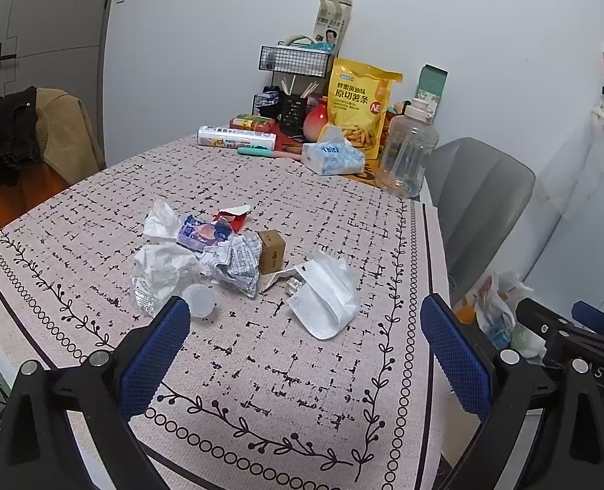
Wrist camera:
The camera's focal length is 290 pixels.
> Give me the depth of the red carton scrap @ <234, 216>. (in cm) Just the number.
41.5
> Please tell me the depth of the yellow snack bag @ <359, 101> as seen from the camera. (in cm) Just the number.
73.0
> The small brown box @ <272, 251> vs the patterned tablecloth @ <305, 386>: is the first one farther from the camera? (yes/no)
Yes
> What's the camera's distance to the white face mask @ <328, 296> (cm)? Just the number.
29.9
